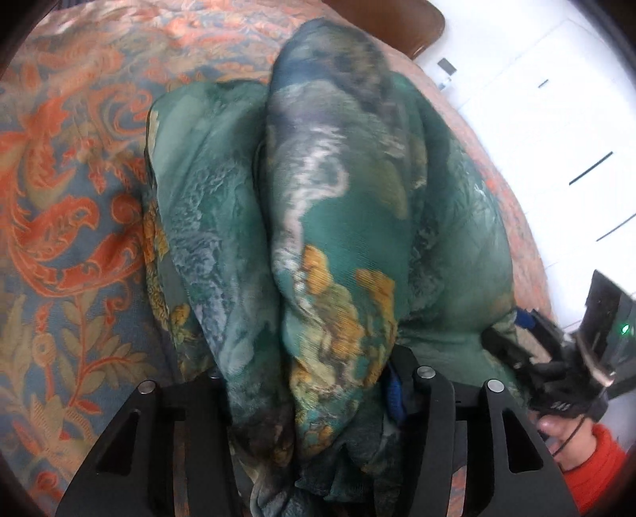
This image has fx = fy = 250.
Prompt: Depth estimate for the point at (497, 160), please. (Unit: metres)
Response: 1.393 m

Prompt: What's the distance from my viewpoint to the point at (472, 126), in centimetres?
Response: 155.7 cm

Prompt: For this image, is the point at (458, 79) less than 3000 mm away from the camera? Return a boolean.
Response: true

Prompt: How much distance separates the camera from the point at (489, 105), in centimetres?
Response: 136.6 cm

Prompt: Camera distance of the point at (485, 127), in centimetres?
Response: 144.1 cm

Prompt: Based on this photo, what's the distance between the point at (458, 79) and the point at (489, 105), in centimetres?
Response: 35.4 cm

